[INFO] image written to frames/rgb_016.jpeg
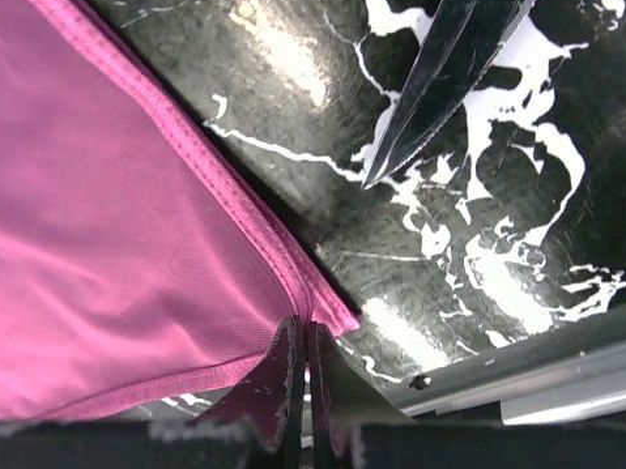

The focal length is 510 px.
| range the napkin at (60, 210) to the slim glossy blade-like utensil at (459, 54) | 13.1 cm. |
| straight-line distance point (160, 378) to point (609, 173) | 18.7 cm. |
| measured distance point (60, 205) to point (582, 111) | 15.2 cm. |
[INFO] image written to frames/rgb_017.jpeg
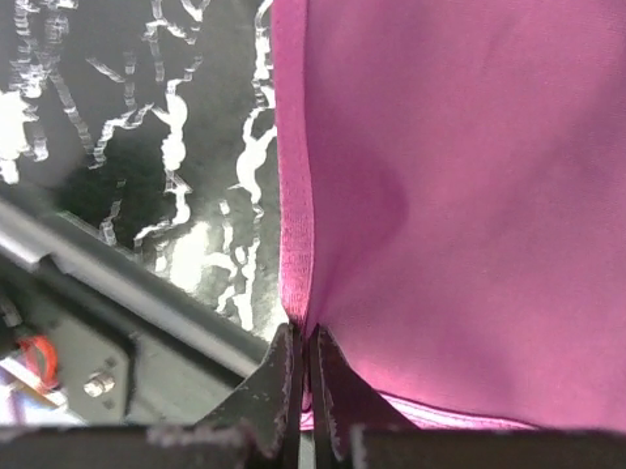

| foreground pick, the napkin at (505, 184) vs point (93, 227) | The napkin at (505, 184). |
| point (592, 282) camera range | 14.4 cm. |
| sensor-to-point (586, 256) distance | 14.1 cm. |
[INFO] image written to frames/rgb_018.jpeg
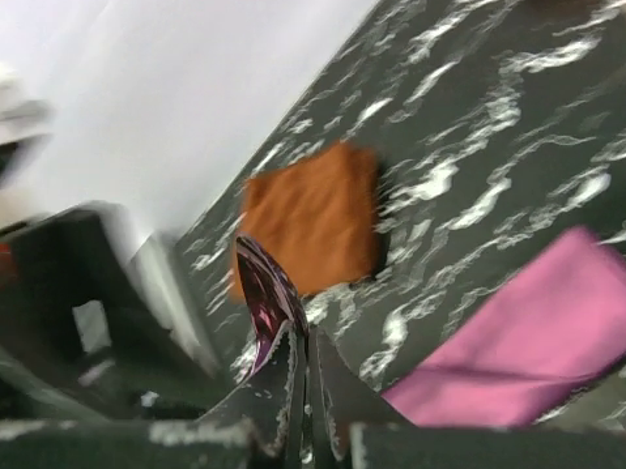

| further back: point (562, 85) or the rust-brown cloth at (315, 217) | The rust-brown cloth at (315, 217). |
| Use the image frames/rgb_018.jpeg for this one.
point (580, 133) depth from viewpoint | 39.9 cm. |
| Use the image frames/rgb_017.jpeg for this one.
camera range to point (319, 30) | 14.3 cm. |
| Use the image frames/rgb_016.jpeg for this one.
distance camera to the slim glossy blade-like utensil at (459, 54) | 11.0 cm. |
